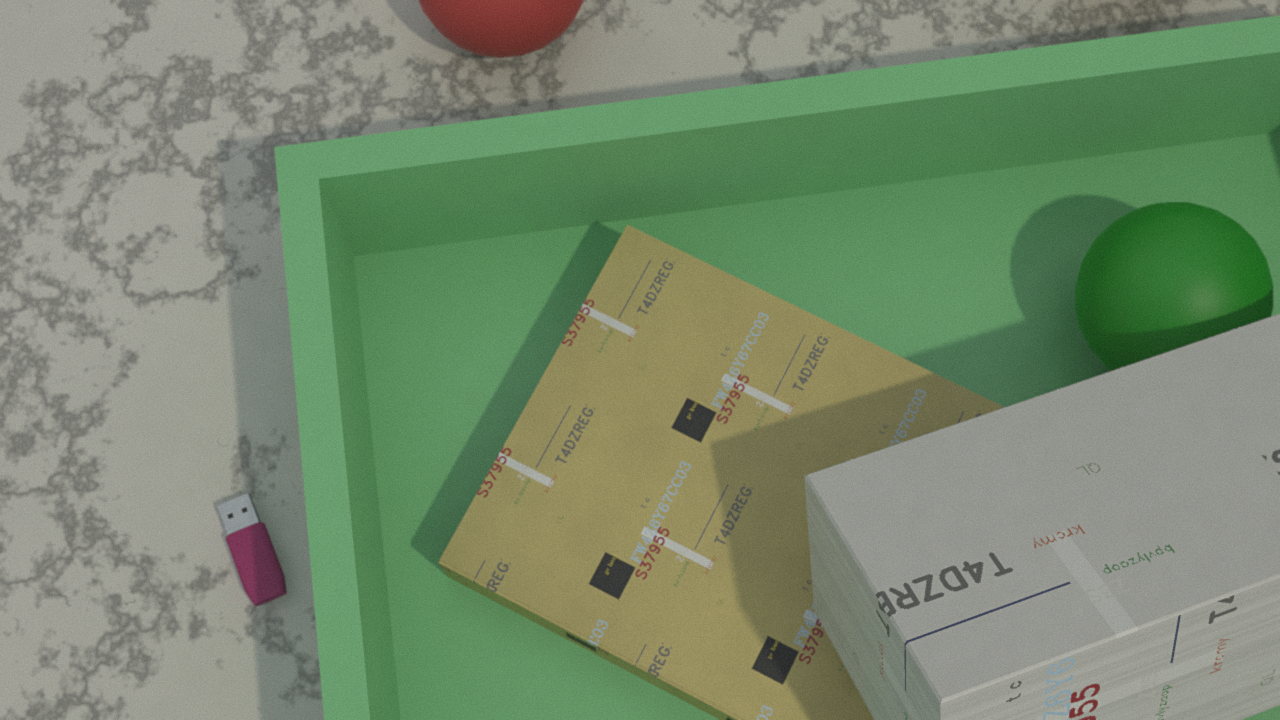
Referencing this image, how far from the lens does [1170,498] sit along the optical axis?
1.546 ft

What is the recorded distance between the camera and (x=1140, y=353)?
1.804 ft

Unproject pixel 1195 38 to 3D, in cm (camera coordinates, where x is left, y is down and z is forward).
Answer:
(-19.2, -11.1, 55.7)

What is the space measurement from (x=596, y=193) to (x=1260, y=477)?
246mm

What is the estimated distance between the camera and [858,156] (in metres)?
0.59

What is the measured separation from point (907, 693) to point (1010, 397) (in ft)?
0.55

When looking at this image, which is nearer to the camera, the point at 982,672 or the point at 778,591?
the point at 982,672

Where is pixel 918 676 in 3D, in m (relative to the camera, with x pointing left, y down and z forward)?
(-0.076, 0.087, 0.442)

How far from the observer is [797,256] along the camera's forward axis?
60.9 cm

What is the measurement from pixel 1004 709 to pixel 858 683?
76 millimetres

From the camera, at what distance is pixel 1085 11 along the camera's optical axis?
0.64 metres

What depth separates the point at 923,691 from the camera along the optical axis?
0.44 meters

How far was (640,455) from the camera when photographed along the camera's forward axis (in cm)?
55.7

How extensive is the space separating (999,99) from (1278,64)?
10.0 centimetres

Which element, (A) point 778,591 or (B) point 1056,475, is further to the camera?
(A) point 778,591

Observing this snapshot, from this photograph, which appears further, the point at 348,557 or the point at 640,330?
the point at 640,330

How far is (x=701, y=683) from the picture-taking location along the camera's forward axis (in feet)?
1.75
